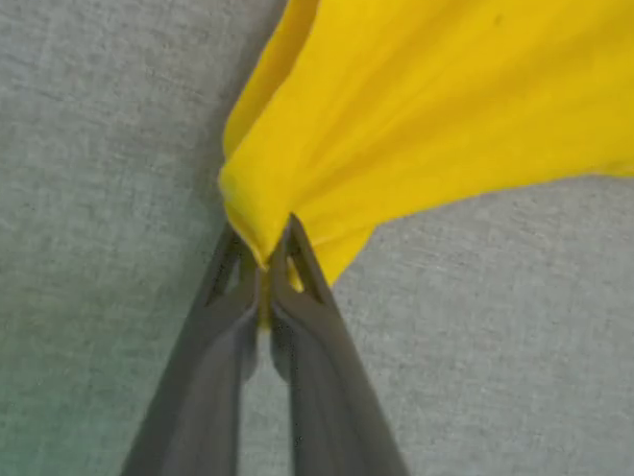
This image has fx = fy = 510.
the surface at (164, 5) depth estimate ... 93 millimeters
camera-to-surface at (370, 194) distance ... 116 millimeters
the surface at (480, 282) vs the surface at (216, 227) closest ... The surface at (216, 227)
closer to camera (the surface at (64, 317) vs the surface at (341, 431)) ... The surface at (341, 431)
distance between the surface at (193, 89) and the surface at (480, 282) ... 90 millimeters
estimated depth of the surface at (193, 89) ... 97 millimeters
the surface at (64, 317) ↔ the surface at (341, 431) distance ... 55 millimeters
